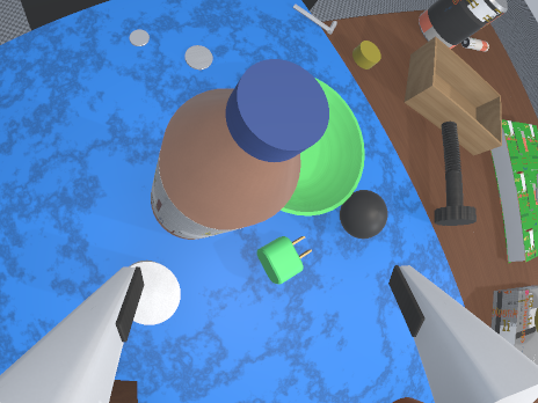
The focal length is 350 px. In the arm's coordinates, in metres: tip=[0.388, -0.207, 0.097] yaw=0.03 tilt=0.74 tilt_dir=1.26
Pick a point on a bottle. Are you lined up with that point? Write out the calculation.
Bottle: pixel (222, 170)
Spot straight below the gripper: (196, 266)
Offset right in the picture: about -0.017 m (measured in the arm's xy plane; from this camera angle, the point appears right of the landing spot)
Offset up in the picture: about 0.038 m
Picture right, in the arm's axes = (cos(yaw), sin(yaw)) = (cos(0.03), sin(0.03)) = (1.000, 0.030)
Picture up, in the arm's axes = (-sin(yaw), cos(yaw)) = (-0.030, 1.000)
Move = offset right * picture right + offset up * picture up = -0.017 * (1.000, 0.030) + 0.038 * (-0.030, 1.000) = (-0.018, 0.037) m
New position = tip + move = (0.388, -0.207) + (-0.018, 0.037) = (0.370, -0.170) m
Length of the move = sqrt((-0.018)^2 + 0.037^2) = 0.041 m
Lined up (within 0.02 m)? 0.041 >= 0.02, so no
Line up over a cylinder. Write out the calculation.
Cylinder: pixel (157, 293)
Spot straight below the gripper: (196, 266)
Offset right in the picture: about -0.032 m
Offset up in the picture: about -0.017 m
Picture right, in the arm's axes = (cos(yaw), sin(yaw)) = (cos(0.03), sin(0.03)) = (1.000, 0.030)
Picture up, in the arm's axes = (-sin(yaw), cos(yaw)) = (-0.030, 1.000)
Move = offset right * picture right + offset up * picture up = -0.032 * (1.000, 0.030) + (-0.017) * (-0.030, 1.000) = (-0.031, -0.018) m
New position = tip + move = (0.388, -0.207) + (-0.031, -0.018) = (0.357, -0.225) m
Length of the move = sqrt((-0.031)^2 + (-0.018)^2) = 0.036 m
Lined up before moving (within 0.02 m)? 0.036 >= 0.02, so no
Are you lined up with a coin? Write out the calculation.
Coin: pixel (198, 57)
Spot straight below the gripper: (196, 266)
Offset right in the picture: about -0.006 m
Offset up in the picture: about 0.179 m
Picture right, in the arm's axes = (cos(yaw), sin(yaw)) = (cos(0.03), sin(0.03)) = (1.000, 0.030)
Picture up, in the arm's axes = (-sin(yaw), cos(yaw)) = (-0.030, 1.000)
Move = offset right * picture right + offset up * picture up = -0.006 * (1.000, 0.030) + 0.179 * (-0.030, 1.000) = (-0.011, 0.179) m
New position = tip + move = (0.388, -0.207) + (-0.011, 0.179) = (0.377, -0.028) m
Length of the move = sqrt((-0.011)^2 + 0.179^2) = 0.179 m
Lined up (within 0.02 m)? 0.179 >= 0.02, so no
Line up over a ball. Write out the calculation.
Ball: pixel (363, 214)
Spot straight below the gripper: (196, 266)
Offset right in the picture: about 0.127 m
Offset up in the picture: about 0.040 m
Picture right, in the arm's axes = (cos(yaw), sin(yaw)) = (cos(0.03), sin(0.03)) = (1.000, 0.030)
Picture up, in the arm's axes = (-sin(yaw), cos(yaw)) = (-0.030, 1.000)
Move = offset right * picture right + offset up * picture up = 0.127 * (1.000, 0.030) + 0.040 * (-0.030, 1.000) = (0.126, 0.044) m
New position = tip + move = (0.388, -0.207) + (0.126, 0.044) = (0.514, -0.163) m
Length of the move = sqrt(0.126^2 + 0.044^2) = 0.133 m
Lined up before moving (within 0.02 m)? 0.133 >= 0.02, so no
